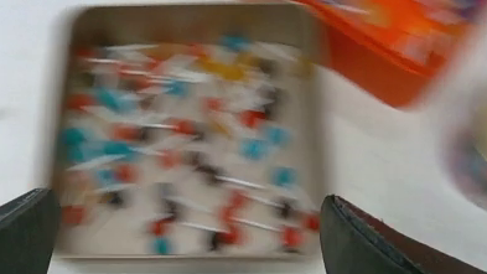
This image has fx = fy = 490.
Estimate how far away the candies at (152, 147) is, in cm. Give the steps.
Physical size ≈ 16.8 cm
Edge pixels: (59, 152), (290, 142)
Size in pixels = √((290 − 59)² + (152 − 142)²) = 231 px
Depth = focal length × physical size / size in pixels = 490 × 16.8 / 231 = 35.6 cm
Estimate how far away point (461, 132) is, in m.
0.37
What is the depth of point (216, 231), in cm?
34.0
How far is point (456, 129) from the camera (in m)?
0.37
